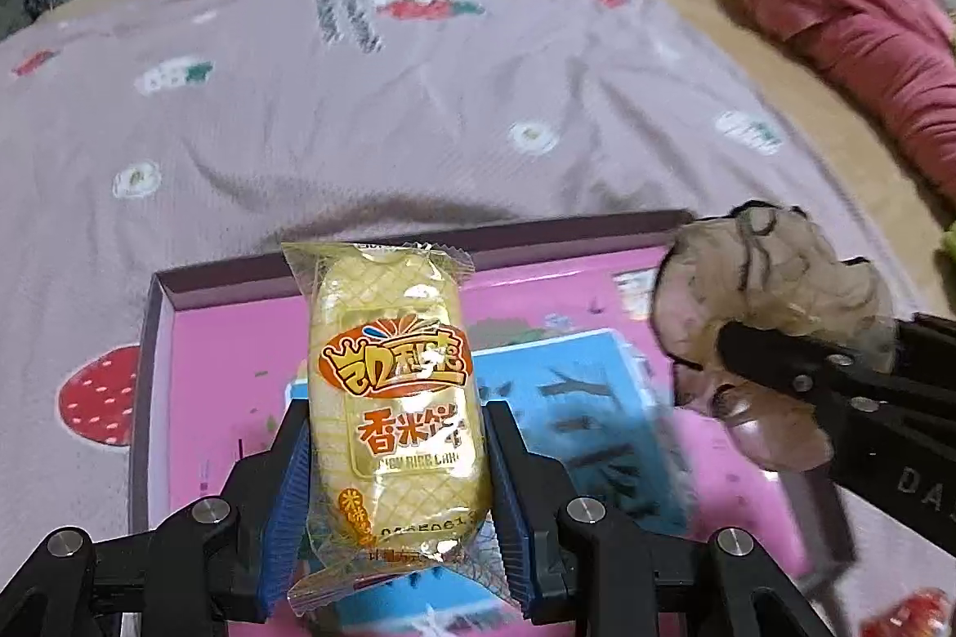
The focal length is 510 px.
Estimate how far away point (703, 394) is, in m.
0.144
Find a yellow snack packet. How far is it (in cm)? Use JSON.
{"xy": [400, 470], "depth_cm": 9.9}
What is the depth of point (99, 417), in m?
0.208
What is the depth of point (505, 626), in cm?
16.2
